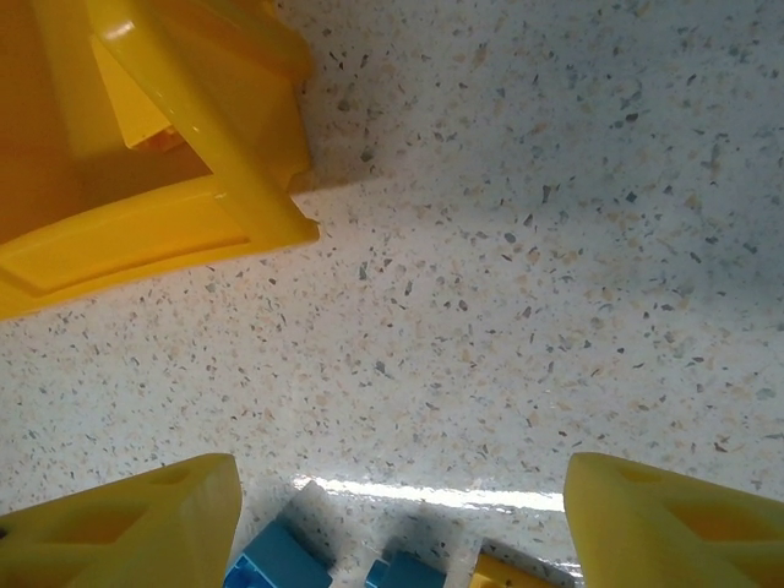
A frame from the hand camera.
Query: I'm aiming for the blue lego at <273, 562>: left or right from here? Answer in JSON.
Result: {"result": "left"}
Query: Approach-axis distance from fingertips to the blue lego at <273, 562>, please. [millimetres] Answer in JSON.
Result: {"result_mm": 40}
